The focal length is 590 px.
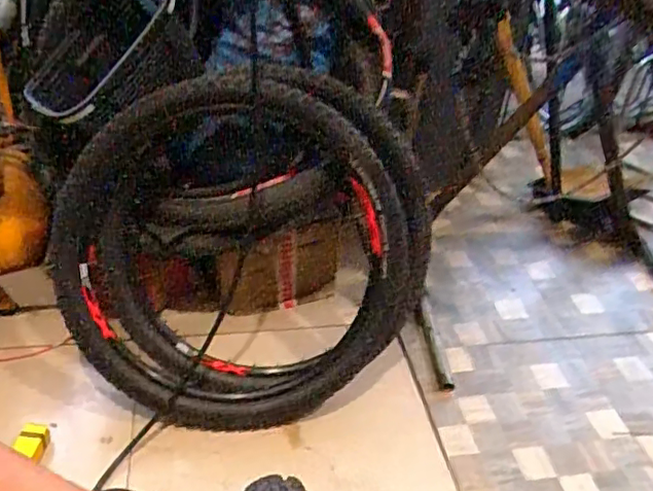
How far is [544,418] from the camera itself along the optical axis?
49.83 inches

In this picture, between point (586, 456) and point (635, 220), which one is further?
point (635, 220)

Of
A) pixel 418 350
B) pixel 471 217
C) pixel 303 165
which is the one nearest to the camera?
pixel 303 165

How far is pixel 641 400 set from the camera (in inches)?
51.80

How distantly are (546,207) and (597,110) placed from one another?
0.432 m

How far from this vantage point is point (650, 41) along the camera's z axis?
1.803 m

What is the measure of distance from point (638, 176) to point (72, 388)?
1.686 meters

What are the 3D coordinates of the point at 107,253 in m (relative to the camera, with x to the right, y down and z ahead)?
(-0.463, 0.017, 1.221)

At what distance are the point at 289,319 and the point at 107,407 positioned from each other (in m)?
0.449

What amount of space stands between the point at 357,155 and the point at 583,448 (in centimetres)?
74.0

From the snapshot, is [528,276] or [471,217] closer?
[528,276]

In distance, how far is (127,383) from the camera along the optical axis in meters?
1.155

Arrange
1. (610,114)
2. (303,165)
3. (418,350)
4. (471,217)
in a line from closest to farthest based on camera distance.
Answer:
(303,165)
(418,350)
(471,217)
(610,114)

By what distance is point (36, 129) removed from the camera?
111.8 centimetres

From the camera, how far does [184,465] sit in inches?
44.41

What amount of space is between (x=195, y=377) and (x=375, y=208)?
49.0 cm

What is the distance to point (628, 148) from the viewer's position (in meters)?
2.043

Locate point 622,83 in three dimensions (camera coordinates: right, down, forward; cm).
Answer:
(92.2, -50.4, 189.4)

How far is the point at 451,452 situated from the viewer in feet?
3.862

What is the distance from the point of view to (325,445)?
3.766ft

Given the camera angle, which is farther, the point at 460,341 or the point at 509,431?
the point at 460,341

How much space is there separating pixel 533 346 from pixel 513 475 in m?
0.363

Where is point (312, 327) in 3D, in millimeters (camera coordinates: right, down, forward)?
(-35, 195, 1391)
